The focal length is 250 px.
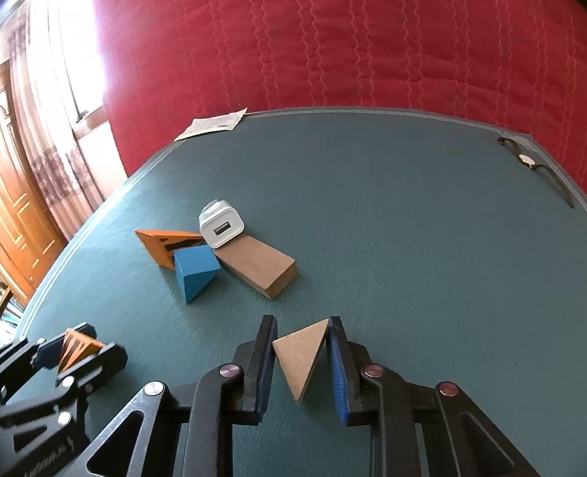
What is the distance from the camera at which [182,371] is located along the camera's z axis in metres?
0.122

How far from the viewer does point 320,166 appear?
26.9 centimetres

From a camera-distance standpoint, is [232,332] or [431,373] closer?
[431,373]

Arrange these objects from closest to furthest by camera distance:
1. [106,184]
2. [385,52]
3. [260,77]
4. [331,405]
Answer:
[331,405]
[385,52]
[260,77]
[106,184]

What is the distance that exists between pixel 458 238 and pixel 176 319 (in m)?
0.215

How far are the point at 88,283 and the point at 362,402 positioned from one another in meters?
0.266

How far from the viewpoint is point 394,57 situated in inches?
14.27

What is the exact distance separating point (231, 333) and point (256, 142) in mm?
296

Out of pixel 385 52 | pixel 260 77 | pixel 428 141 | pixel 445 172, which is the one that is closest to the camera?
pixel 445 172

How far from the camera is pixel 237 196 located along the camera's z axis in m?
0.249

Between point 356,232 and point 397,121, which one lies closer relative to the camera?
point 356,232

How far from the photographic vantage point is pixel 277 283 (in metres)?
0.149

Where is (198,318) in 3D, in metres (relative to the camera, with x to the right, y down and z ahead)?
(-0.062, 0.051, 0.149)

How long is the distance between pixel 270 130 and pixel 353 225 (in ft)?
0.884

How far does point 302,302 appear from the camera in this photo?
0.148 meters

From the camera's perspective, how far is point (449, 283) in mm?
139

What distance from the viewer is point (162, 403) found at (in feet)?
0.186

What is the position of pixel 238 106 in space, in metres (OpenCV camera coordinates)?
(-0.128, -0.309, 0.521)

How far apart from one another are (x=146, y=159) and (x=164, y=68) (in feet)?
1.067

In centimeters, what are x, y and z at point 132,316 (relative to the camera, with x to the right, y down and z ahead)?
(-12.4, 5.7, 15.7)

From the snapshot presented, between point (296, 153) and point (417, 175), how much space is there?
148 mm

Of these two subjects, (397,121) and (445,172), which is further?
(397,121)

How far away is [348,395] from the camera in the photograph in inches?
2.55
